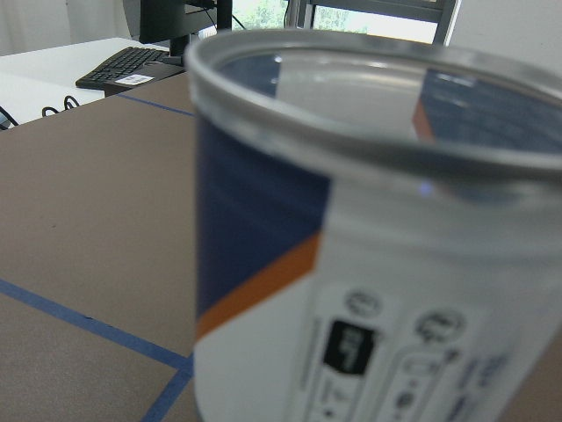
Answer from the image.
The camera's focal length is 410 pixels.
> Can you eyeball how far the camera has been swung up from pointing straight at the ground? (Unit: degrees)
58
